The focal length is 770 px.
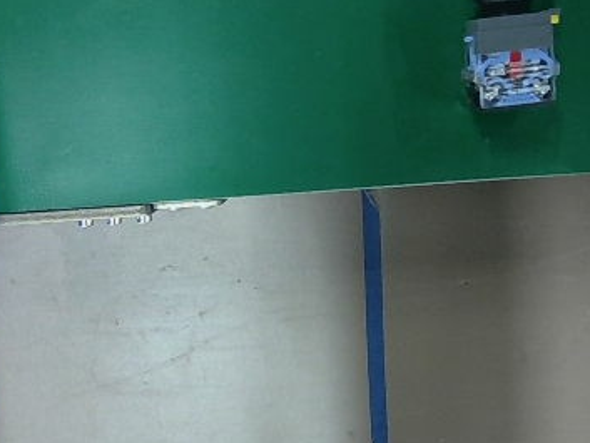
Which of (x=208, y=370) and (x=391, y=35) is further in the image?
(x=208, y=370)

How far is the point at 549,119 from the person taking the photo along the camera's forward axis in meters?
0.355

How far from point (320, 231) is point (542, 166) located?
0.440ft

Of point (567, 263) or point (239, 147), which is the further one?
point (567, 263)

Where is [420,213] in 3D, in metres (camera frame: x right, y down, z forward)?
(0.071, -0.005, 0.435)

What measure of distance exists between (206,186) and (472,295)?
0.173m

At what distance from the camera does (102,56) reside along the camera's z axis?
359 mm

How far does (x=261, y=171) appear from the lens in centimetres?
36.4

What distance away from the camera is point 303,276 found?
17.49 inches

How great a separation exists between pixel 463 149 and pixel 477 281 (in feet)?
0.362

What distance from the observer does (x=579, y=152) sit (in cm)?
35.7

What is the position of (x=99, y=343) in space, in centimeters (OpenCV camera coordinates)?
(-11.3, 7.1, 45.6)

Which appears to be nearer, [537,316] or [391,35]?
[391,35]

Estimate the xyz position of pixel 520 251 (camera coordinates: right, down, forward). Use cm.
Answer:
(12.9, 1.7, 43.7)

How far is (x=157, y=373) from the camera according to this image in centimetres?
45.8

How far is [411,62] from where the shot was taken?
1.162 ft

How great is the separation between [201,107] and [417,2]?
11.0cm

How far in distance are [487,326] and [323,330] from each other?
9.5cm

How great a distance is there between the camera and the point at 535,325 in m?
0.444

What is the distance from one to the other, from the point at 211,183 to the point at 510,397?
22.4 cm

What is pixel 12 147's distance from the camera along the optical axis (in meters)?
0.368
